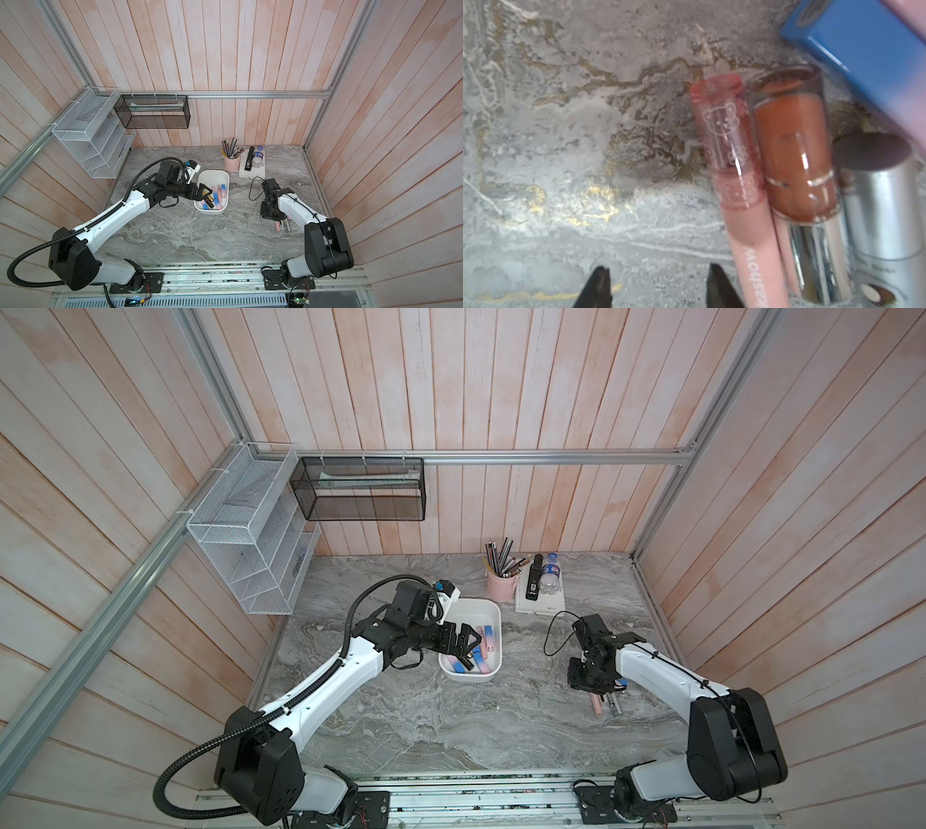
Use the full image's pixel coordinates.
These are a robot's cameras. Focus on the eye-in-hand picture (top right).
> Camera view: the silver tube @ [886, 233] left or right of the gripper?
right
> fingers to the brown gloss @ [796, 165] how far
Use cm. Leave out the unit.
5.4
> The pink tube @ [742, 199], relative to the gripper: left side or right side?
right
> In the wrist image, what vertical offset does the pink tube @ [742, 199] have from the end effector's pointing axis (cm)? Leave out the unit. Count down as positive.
-1.6
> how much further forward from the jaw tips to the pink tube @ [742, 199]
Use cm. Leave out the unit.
1.8
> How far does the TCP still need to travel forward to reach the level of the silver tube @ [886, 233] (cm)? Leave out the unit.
1.4
